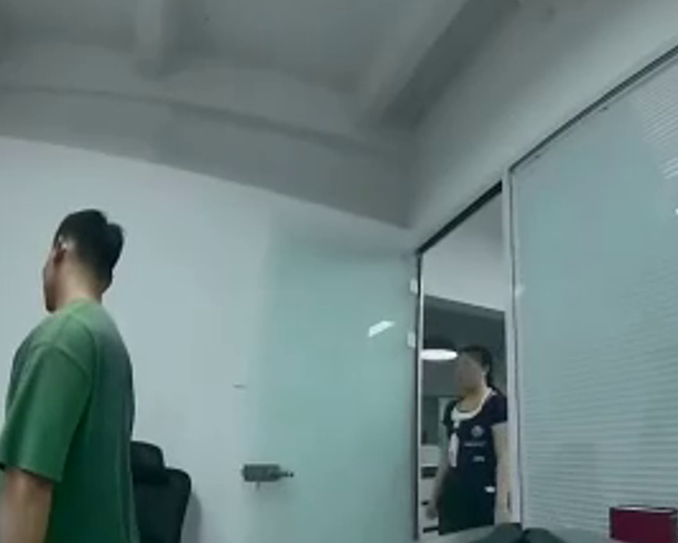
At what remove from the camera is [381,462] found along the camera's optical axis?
80.43 inches

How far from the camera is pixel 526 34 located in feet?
6.26

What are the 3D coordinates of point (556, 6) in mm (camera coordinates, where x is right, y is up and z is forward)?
(977, 1485, 1694)

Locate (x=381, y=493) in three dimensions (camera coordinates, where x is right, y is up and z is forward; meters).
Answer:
(0.154, -1.222, 1.979)

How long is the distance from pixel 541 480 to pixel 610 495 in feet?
1.00

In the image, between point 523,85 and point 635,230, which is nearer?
point 635,230

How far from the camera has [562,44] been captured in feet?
5.11

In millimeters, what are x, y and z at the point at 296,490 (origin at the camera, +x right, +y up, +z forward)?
(-289, -1102, 1916)

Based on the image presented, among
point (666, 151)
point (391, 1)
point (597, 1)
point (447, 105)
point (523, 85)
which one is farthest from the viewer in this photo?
point (447, 105)

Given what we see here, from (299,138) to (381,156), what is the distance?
1.933ft

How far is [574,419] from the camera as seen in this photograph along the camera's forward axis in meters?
1.00

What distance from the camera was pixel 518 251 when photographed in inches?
59.25

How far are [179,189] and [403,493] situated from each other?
2137mm

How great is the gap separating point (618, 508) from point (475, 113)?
7.279ft

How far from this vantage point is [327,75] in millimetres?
2935

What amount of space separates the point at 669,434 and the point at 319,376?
1.76 meters

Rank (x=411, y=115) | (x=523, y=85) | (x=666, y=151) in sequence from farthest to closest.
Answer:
1. (x=411, y=115)
2. (x=523, y=85)
3. (x=666, y=151)

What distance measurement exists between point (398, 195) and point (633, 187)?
191.5cm

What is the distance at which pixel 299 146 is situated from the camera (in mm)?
2756

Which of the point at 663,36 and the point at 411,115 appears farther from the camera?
the point at 411,115

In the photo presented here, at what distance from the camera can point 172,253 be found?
2.24m

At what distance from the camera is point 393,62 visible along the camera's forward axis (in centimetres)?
251.7
